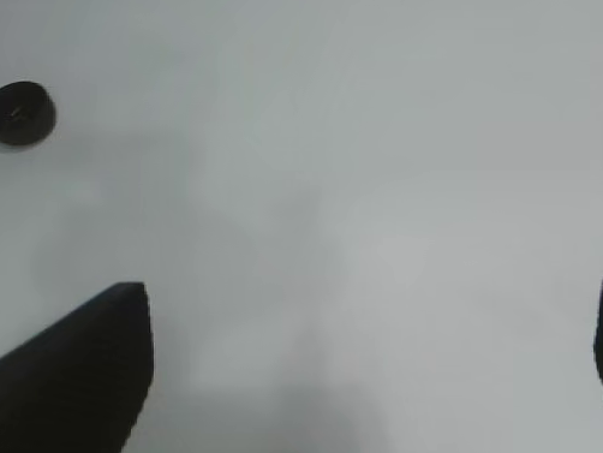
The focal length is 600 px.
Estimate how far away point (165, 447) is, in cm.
32.0
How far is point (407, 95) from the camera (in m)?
0.45
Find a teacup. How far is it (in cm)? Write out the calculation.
Location: (17, 112)
Opposite edges: (2, 88), (34, 145)
Size in pixels = √((34 − 2)² + (145 − 88)²) = 65 px
Physical size ≈ 4.4 cm
Distance from the camera = focal length × physical size / size in pixels = 600 × 4.4 / 65 = 40.6 cm
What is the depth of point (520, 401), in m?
0.33
